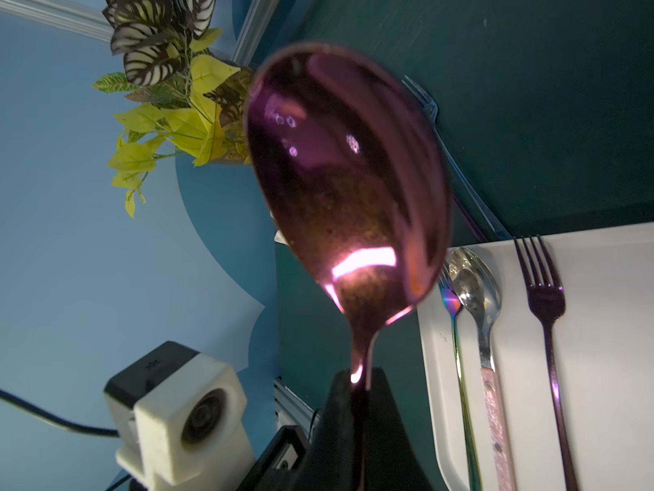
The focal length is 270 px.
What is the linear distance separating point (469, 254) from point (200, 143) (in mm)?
395

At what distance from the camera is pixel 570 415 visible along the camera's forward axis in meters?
0.181

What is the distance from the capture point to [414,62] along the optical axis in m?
0.297

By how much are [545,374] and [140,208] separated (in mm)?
664

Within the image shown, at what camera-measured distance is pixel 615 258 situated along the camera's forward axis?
15.9 cm

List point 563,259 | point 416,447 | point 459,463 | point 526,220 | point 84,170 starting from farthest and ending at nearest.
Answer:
point 84,170 > point 416,447 > point 459,463 > point 526,220 > point 563,259

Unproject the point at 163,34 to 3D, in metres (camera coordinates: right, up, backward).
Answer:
(-0.213, 0.259, -0.375)

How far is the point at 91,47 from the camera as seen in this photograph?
21.39 inches

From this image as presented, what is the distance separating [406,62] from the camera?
1.006 feet

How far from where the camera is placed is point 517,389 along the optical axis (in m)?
0.210

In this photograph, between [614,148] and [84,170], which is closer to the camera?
[614,148]

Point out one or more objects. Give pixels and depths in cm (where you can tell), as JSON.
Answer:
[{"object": "silver fork", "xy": [426, 107]}, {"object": "pink-handled silver spoon", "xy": [479, 297], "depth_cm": 22.0}, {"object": "bowl", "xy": [346, 179]}, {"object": "iridescent fork", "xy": [453, 305], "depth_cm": 25.3}]

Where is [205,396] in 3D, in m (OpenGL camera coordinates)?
(-0.052, -0.061, -0.126)

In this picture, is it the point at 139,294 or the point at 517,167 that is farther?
the point at 139,294

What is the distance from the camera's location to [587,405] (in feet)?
0.567

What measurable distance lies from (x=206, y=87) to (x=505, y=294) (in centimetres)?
43.3

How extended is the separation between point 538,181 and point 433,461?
0.906 ft

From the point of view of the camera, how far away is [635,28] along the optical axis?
15.1cm
